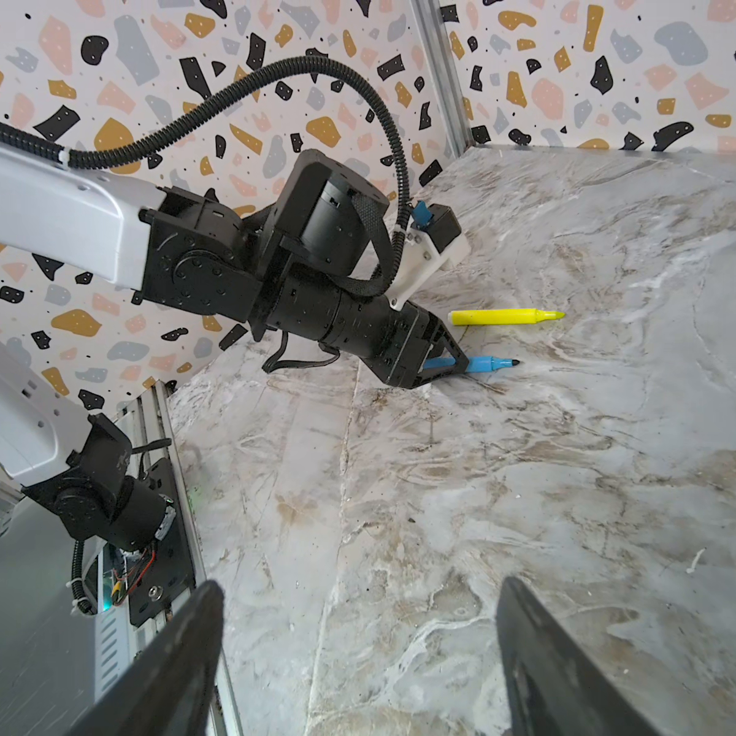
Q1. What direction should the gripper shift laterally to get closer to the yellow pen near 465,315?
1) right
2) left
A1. 1

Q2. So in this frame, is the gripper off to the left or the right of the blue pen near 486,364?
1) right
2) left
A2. 2

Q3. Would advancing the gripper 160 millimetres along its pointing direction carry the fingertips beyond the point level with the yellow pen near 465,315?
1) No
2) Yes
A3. 1

